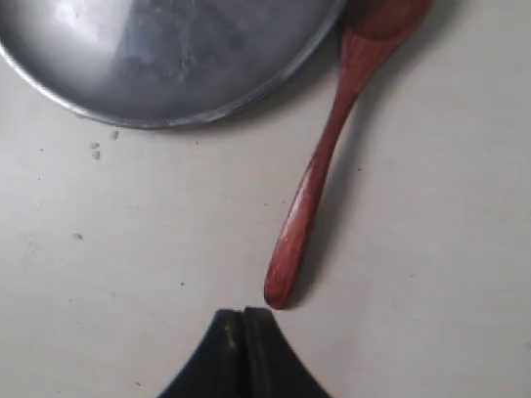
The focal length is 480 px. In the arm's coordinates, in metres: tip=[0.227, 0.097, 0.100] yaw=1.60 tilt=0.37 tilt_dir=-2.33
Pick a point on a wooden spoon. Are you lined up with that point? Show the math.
Wooden spoon: pixel (377, 24)
Where the gripper would land: (301, 264)
Error right in the image ≈ 0.029 m
Error up in the image ≈ 0.106 m
Image right, in the arm's axes = (cos(yaw), sin(yaw)) = (cos(1.60), sin(1.60)) = (-0.029, 1.000)
Image up, in the arm's axes = (-sin(yaw), cos(yaw)) = (-1.000, -0.029)
Move = error right · image right + error up · image up = 0.029 · (-0.029, 1.000) + 0.106 · (-1.000, -0.029) = (-0.107, 0.026) m
Target = tip + move = (0.227, 0.097) + (-0.107, 0.026) = (0.120, 0.123) m
Length of the move = √((-0.107)² + 0.026²) = 0.110 m
Lined up (within 0.02 m)? 0.110 ≥ 0.02, so no
